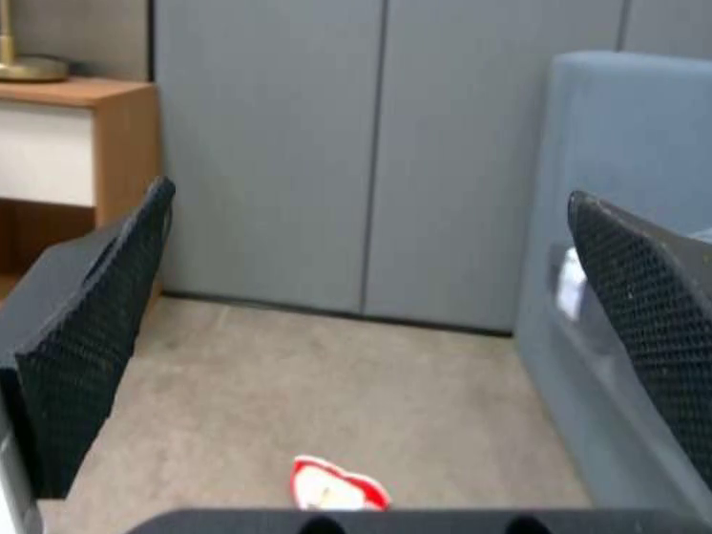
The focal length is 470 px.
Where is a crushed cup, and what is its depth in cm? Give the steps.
Location: (337, 486)
Edge pixels: (290, 481), (381, 484)
Apparent size = √((381 − 290)² + (484 − 481)²) = 91 px
True size ≈ 14.2 cm
Distance from the camera = focal length × true size ÷ apparent size = 470 × 14.2 ÷ 91 = 73.3 cm
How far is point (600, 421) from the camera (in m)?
0.770
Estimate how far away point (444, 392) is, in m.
1.009
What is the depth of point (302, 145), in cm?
117.3
